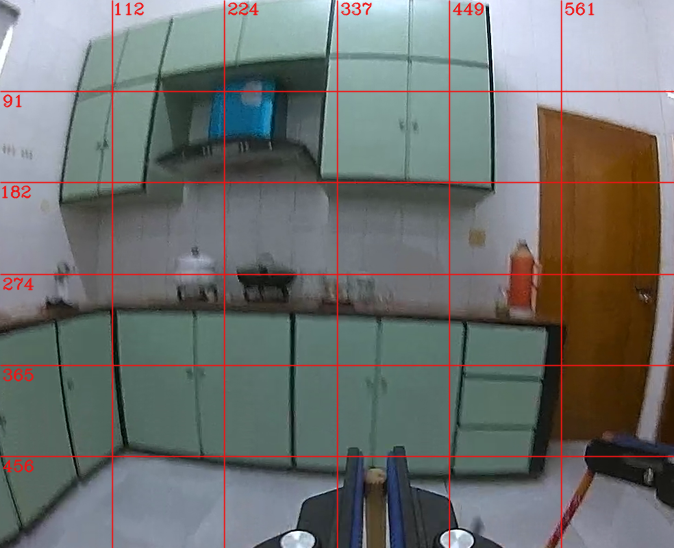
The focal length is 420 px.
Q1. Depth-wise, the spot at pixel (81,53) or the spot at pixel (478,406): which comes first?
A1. Looks like the spot at pixel (478,406).

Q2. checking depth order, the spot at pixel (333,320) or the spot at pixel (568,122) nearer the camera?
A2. It looks like the spot at pixel (333,320) is nearer.

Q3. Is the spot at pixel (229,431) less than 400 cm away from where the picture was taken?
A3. Yes

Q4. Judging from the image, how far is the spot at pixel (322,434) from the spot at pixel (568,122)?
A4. 223 cm

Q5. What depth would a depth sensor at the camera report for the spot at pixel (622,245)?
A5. Its depth is about 211 cm.

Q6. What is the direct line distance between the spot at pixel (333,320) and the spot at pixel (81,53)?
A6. About 226 cm apart.

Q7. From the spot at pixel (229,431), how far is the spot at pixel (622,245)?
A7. roughly 242 cm

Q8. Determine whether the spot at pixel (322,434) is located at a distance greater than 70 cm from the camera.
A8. Yes

